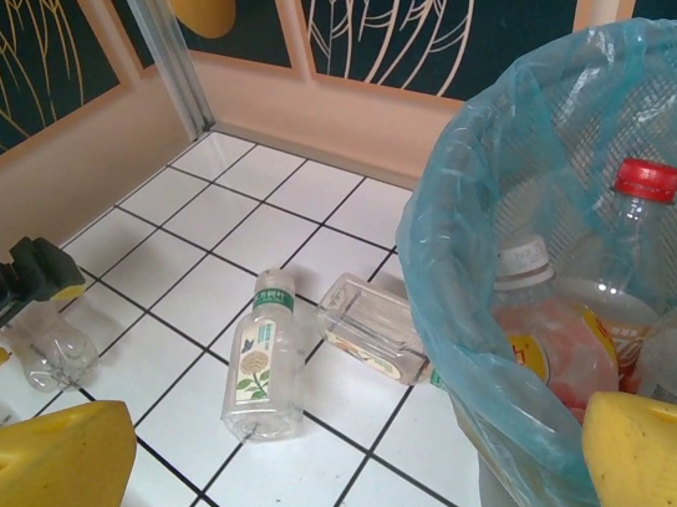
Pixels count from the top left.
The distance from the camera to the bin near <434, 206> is 175 mm.
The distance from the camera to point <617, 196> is 272 mm.
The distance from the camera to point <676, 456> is 68 mm.
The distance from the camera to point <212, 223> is 638 mm.
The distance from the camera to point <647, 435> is 74 mm.
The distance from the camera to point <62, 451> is 74 mm.
